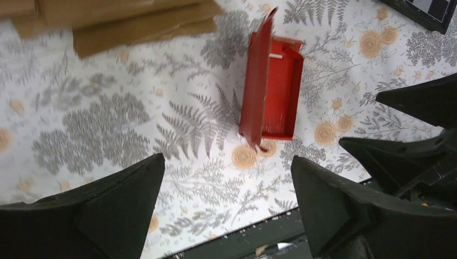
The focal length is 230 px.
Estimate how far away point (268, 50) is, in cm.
23.1
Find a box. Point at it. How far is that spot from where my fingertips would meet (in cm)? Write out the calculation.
Where the fingertips would meet: at (226, 161), depth ≈ 14.9 cm
Box: at (97, 38), depth ≈ 26.9 cm
Forward = object depth − fingertip depth = 26.9 − 14.9 = 12.0 cm
Right of the fingertips ≈ -15.2 cm
Down from the fingertips ≈ -12.9 cm
Straight-line distance = √(forward² + right² + down²) = √(12.0² + (-15.2)² + (-12.9)²) = 23.3 cm
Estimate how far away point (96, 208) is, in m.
0.08
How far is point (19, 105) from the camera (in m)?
0.29
